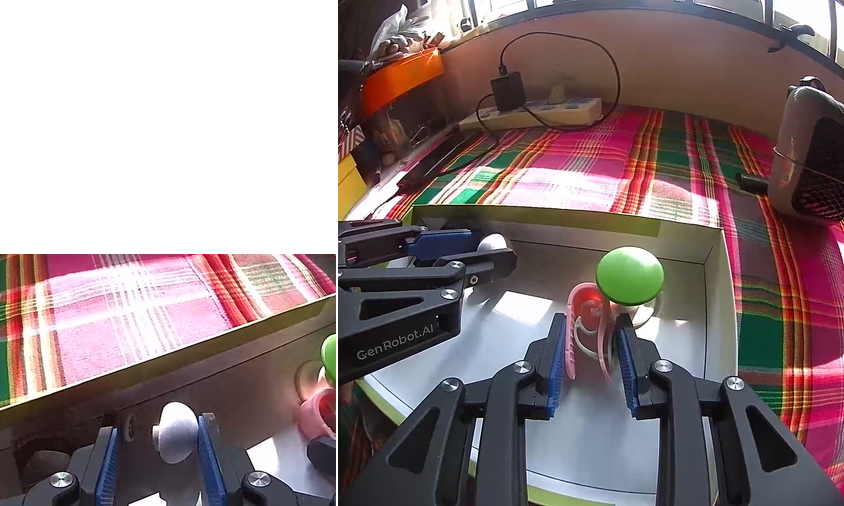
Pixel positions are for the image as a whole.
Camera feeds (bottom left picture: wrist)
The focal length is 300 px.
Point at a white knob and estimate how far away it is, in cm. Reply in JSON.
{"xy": [177, 432], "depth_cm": 11.1}
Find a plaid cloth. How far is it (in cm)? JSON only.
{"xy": [86, 269], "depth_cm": 19.5}
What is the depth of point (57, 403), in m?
0.11
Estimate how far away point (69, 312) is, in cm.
17.2
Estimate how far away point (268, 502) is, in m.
0.07
